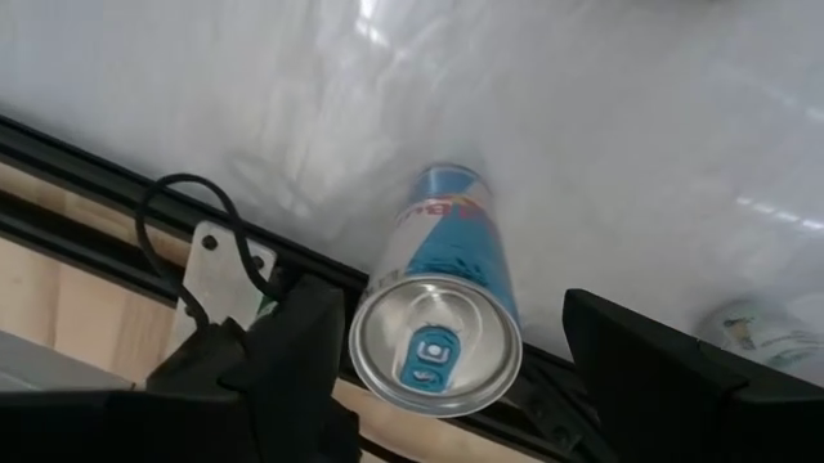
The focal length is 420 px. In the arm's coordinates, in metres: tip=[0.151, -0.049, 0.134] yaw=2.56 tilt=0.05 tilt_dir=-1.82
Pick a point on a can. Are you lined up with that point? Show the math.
Can: at (435, 347)
Going straight down, the gripper lands at: (449, 275)
Offset right in the picture ≈ -0.004 m
Offset up in the picture ≈ -0.025 m
Picture right, in the arm's axes = (cos(yaw), sin(yaw)) = (cos(2.56), sin(2.56)) = (-0.836, 0.549)
Picture up, in the arm's axes = (-sin(yaw), cos(yaw)) = (-0.549, -0.836)
Move = offset right × picture right + offset up × picture up = -0.004 × (-0.836, 0.549) + (-0.025) × (-0.549, -0.836) = (0.017, 0.019) m
Goal = tip + move = (0.151, -0.049) + (0.017, 0.019) = (0.168, -0.030) m
Distance to move = √(0.017² + 0.019²) = 0.025 m
Lined up (within 0.02 m)? 0.025 ≥ 0.02, so no
